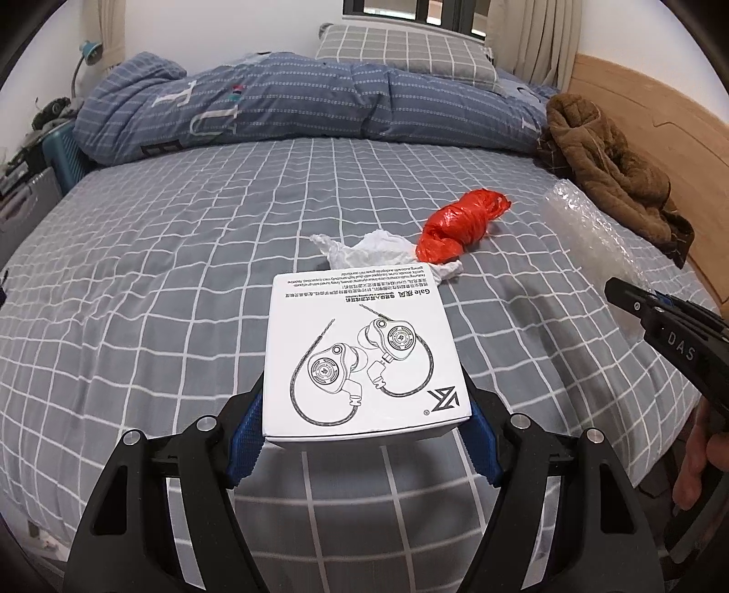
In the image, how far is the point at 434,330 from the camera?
0.10 m

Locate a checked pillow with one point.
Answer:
(406,50)

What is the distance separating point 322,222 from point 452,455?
29.0cm

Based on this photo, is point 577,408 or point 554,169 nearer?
point 577,408

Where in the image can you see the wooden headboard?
[647, 110]

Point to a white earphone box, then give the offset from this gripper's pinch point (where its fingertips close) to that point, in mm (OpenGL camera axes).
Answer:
(362, 351), offset (1, 16, 33)

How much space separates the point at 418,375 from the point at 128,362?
235 millimetres

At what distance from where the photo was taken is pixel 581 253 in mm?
163

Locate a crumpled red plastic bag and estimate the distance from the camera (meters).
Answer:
(460,224), 0.277 meters

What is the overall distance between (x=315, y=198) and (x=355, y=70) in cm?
49.0

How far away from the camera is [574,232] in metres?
0.16

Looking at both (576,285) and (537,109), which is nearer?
(576,285)

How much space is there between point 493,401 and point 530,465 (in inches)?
1.27

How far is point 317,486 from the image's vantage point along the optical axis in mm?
138

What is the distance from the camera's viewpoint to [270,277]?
264mm

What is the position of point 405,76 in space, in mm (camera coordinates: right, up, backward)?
(117, 602, -576)

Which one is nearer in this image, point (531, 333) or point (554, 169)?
point (531, 333)

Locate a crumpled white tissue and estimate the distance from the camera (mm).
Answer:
(365, 251), 264 mm

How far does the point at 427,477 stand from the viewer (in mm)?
142

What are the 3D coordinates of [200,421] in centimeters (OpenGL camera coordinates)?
(-5.1, -3.8, -7.1)

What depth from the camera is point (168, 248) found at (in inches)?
11.17

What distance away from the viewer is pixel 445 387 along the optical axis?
0.09 m

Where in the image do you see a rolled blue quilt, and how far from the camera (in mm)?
[283,110], 567 mm
